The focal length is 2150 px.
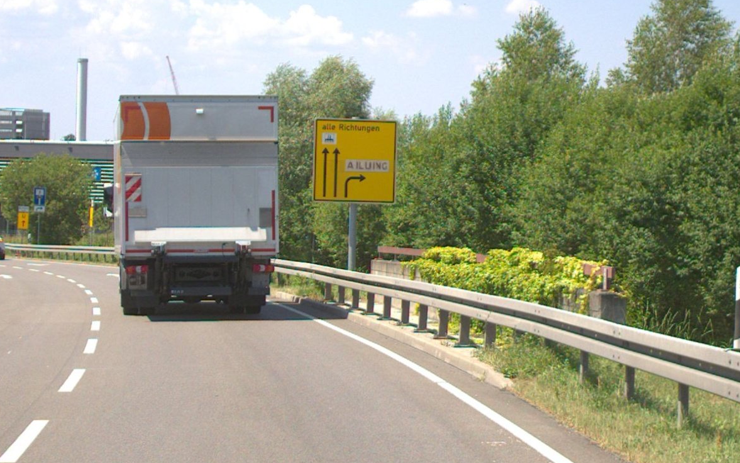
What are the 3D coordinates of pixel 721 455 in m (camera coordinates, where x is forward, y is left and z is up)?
(13.82, -2.25, -1.42)

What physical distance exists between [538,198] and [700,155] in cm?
1446

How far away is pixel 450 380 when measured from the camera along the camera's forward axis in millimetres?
20610

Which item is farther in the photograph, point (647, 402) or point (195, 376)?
point (195, 376)

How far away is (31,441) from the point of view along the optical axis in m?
14.7

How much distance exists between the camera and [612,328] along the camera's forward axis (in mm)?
18853

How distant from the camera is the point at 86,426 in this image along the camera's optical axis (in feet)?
52.4

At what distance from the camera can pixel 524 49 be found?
68.6m

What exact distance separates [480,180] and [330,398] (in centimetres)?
4749

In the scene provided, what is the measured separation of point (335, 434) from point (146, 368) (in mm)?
6842

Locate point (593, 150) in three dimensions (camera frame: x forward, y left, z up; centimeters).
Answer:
(5881, -608, 220)

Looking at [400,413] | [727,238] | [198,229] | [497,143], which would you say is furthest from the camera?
[497,143]

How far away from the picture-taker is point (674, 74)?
5991cm

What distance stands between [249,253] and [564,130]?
3154 centimetres

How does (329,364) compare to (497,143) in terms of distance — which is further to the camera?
(497,143)

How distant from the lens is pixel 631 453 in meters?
14.4

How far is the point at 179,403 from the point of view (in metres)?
18.1

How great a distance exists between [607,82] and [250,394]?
4893 centimetres

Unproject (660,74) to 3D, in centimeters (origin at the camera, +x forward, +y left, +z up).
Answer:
(6094, -819, 439)

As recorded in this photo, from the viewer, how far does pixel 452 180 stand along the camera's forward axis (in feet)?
222

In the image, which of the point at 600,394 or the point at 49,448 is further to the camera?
the point at 600,394

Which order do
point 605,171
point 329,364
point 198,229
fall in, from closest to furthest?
point 329,364 < point 198,229 < point 605,171

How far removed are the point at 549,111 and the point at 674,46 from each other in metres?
5.77
